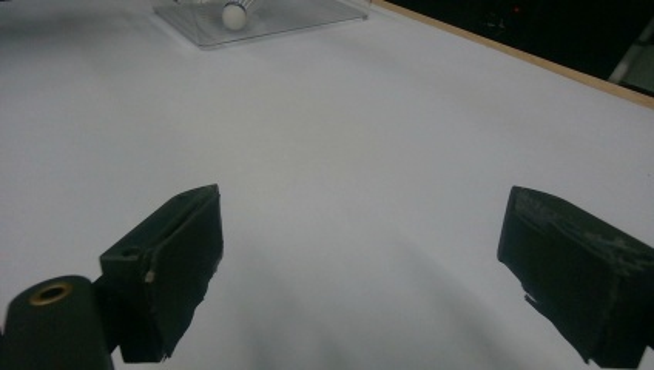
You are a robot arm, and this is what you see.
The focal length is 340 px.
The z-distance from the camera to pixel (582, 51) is 1.146 m.
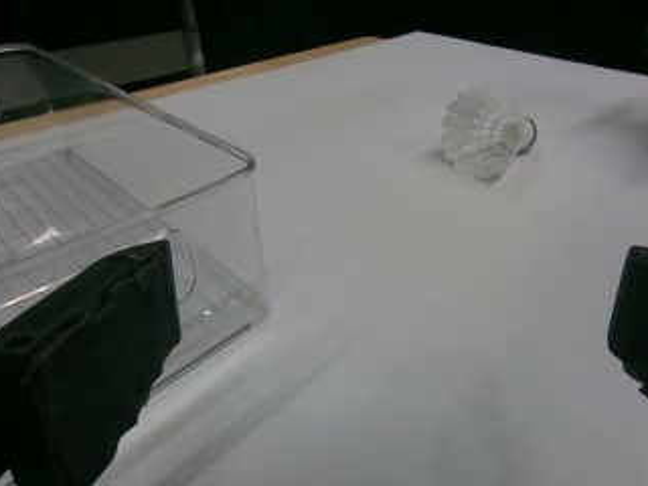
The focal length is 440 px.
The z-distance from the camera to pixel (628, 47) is 0.546 m.
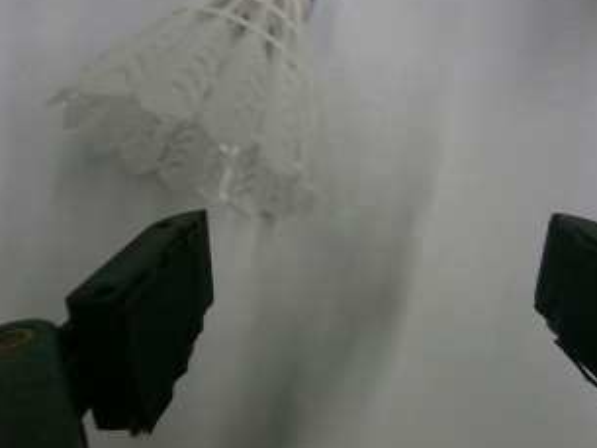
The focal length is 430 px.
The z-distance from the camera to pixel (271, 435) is 0.147 m.
